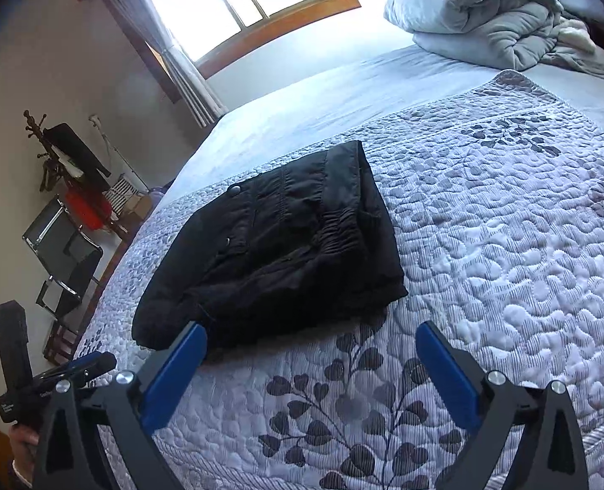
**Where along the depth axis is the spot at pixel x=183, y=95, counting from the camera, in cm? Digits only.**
160

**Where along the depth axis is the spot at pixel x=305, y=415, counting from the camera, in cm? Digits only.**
18

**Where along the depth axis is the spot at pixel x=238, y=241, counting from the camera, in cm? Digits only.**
27

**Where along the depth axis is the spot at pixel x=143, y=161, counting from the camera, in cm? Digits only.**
216

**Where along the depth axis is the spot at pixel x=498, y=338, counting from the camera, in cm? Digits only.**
14

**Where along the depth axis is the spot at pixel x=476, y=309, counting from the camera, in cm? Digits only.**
17

